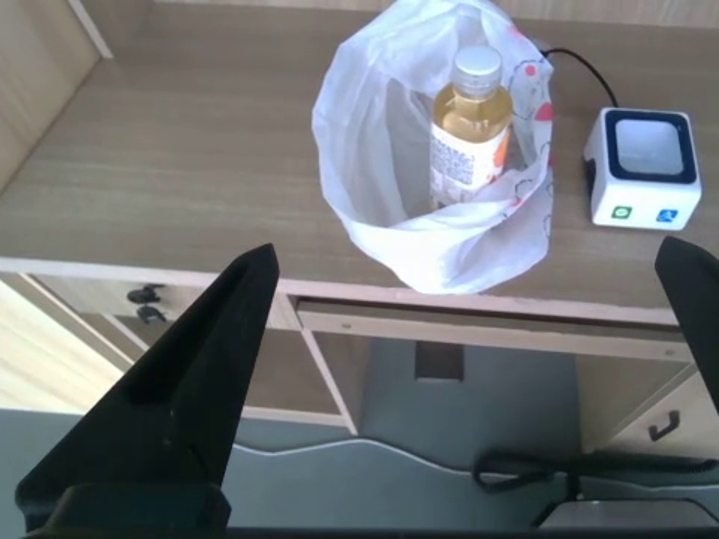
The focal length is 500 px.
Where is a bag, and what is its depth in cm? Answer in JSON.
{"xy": [454, 249], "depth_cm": 43.2}
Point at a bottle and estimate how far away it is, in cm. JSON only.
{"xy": [474, 104], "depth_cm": 39.4}
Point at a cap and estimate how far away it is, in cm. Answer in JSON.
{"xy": [477, 65], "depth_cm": 37.6}
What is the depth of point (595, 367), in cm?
103.4
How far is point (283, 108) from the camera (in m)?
0.615
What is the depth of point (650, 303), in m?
0.466
